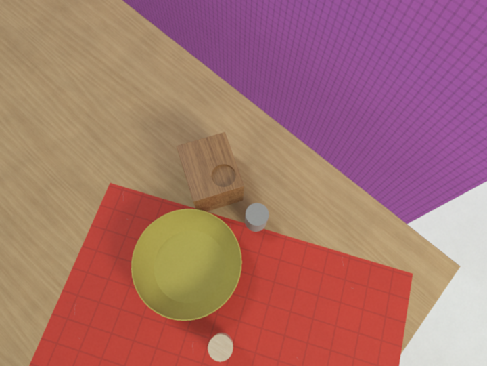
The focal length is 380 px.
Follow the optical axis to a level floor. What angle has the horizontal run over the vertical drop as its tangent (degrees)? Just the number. 19
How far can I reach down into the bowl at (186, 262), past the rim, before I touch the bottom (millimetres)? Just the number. 36
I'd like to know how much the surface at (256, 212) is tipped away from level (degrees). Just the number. 0
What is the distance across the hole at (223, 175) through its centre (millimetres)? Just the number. 32
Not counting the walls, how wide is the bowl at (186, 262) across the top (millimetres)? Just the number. 138
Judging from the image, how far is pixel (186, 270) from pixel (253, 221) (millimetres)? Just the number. 114
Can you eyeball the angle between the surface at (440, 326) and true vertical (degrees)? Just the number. 90
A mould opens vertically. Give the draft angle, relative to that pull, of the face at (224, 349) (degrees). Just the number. 90
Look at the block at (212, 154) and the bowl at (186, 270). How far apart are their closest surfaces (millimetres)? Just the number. 4
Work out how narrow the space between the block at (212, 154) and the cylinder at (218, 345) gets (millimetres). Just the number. 163
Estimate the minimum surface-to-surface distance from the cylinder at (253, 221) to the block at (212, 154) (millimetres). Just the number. 20
